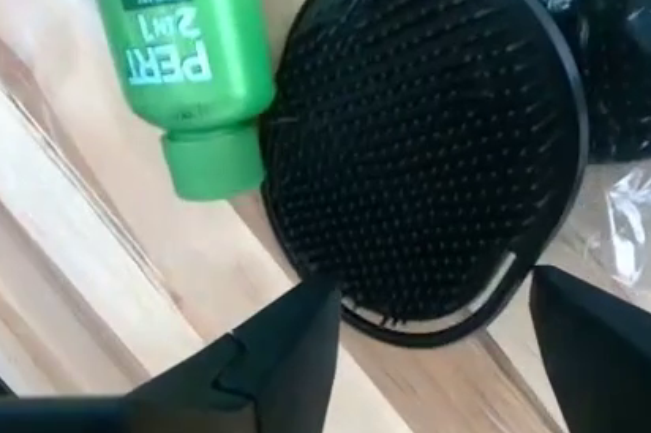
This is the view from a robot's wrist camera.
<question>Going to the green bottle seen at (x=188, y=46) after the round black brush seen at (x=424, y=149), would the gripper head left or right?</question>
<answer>left</answer>
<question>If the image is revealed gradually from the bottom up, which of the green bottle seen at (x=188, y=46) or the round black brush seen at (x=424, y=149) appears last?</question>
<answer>the green bottle</answer>
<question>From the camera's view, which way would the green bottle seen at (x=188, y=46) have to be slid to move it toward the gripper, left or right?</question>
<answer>right</answer>
